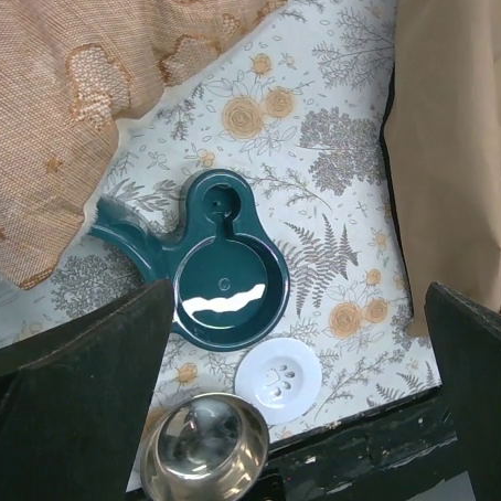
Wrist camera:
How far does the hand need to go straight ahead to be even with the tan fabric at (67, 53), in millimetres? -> 165
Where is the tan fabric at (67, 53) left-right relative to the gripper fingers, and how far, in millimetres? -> left 139
